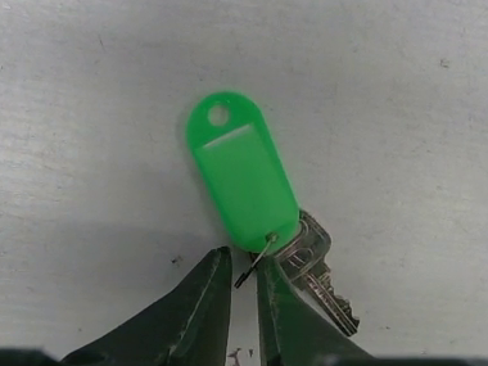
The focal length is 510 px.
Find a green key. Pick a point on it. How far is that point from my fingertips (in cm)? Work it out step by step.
Where the fingertips would meet: at (242, 264), depth ≈ 14.9 cm
Green key: at (231, 145), depth ≈ 13.8 cm
Ahead = object depth − fingertip depth = 13.8 − 14.9 = -1.1 cm
Right of the fingertips ≈ -0.2 cm
Down from the fingertips ≈ -3.4 cm
Total distance = √(ahead² + right² + down²) = √((-1.1)² + (-0.2)² + (-3.4)²) = 3.6 cm
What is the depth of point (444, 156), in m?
0.158
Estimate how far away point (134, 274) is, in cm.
15.1
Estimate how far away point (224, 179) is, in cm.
14.0
